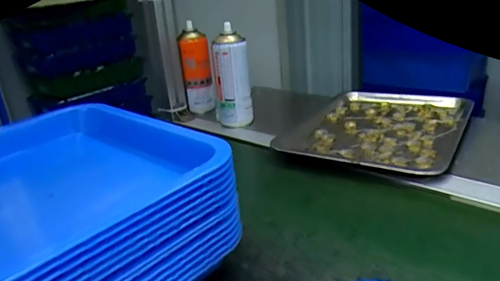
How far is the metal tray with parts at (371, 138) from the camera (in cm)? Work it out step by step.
Endpoints: (274, 138), (457, 148)
Physical span ≈ 31.1 cm
Span in pixels = √((457 − 274)² + (148 − 138)²) = 183 px
Focal length ≈ 430 px
Distance from the camera = focal length × physical span ÷ span in pixels = 430 × 31.1 ÷ 183 = 73.1 cm
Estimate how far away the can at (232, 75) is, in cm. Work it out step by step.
Endpoints: (225, 21), (236, 128)
Physical span ≈ 19.4 cm
Span in pixels = √((236 − 225)² + (128 − 21)²) = 108 px
Distance from the camera = focal length × physical span ÷ span in pixels = 430 × 19.4 ÷ 108 = 77.2 cm
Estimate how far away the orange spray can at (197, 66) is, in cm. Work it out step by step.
Endpoints: (188, 19), (203, 114)
Physical span ≈ 19.4 cm
Span in pixels = √((203 − 188)² + (114 − 19)²) = 96 px
Distance from the camera = focal length × physical span ÷ span in pixels = 430 × 19.4 ÷ 96 = 86.9 cm
